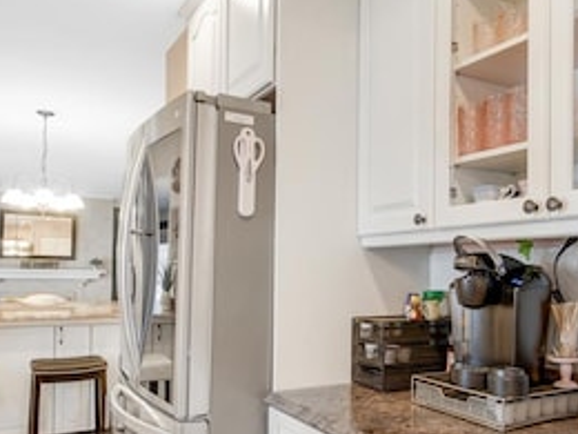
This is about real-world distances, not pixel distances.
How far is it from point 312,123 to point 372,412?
2.96ft

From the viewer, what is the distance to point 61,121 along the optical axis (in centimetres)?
492

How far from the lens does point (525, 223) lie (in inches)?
49.0

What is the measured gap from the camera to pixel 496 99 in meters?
1.44

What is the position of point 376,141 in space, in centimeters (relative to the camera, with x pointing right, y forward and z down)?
(29, 178, -23)

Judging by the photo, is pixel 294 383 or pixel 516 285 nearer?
pixel 516 285

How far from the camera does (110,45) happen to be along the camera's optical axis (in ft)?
10.5

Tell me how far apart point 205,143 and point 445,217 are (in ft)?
2.27

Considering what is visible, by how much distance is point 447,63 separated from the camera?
1.53 meters

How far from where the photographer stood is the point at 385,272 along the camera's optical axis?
1.90 meters

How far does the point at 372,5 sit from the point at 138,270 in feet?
3.68

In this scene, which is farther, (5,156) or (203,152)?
(5,156)

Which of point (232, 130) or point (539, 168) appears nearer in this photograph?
point (539, 168)

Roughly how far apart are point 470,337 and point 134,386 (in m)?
1.10

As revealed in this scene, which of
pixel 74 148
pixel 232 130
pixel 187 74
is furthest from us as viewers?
pixel 74 148

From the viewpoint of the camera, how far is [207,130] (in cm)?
163

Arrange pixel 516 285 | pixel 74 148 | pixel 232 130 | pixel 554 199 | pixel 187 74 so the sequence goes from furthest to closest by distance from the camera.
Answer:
1. pixel 74 148
2. pixel 187 74
3. pixel 232 130
4. pixel 516 285
5. pixel 554 199

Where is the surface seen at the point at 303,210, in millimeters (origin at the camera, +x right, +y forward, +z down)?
(61, 1767, -13)

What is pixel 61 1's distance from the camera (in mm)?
2710

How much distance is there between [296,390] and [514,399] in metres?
0.67

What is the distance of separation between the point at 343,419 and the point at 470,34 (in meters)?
1.07

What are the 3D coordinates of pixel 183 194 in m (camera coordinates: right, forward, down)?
(-0.28, 1.63, -0.05)

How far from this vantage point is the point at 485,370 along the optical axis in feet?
4.43
